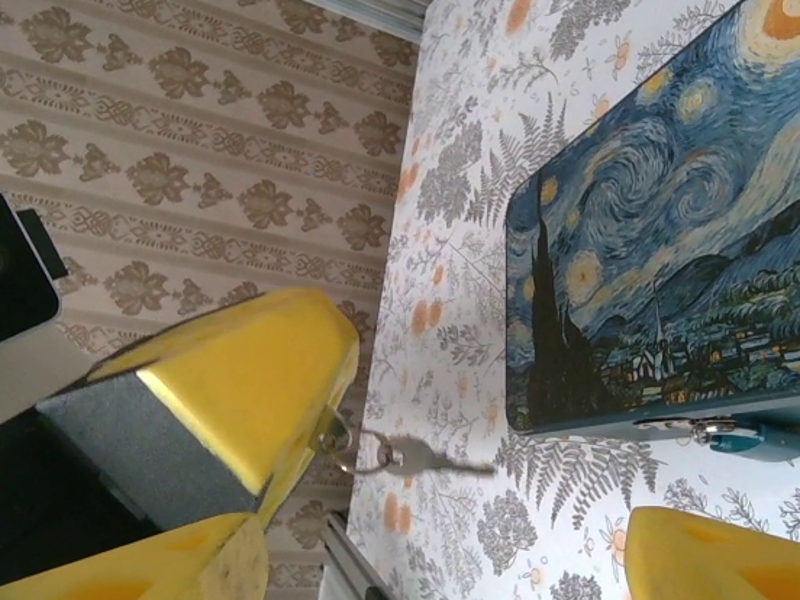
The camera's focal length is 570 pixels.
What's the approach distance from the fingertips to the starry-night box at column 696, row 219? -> Around 110 millimeters to go.
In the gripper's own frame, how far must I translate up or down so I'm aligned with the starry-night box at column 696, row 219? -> Move 24 millimeters up.
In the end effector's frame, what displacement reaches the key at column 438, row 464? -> Go 1 millimeter right, 256 millimeters down and 330 millimeters forward.
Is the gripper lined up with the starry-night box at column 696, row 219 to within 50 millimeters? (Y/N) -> N.
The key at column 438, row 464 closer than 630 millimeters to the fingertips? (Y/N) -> Y.
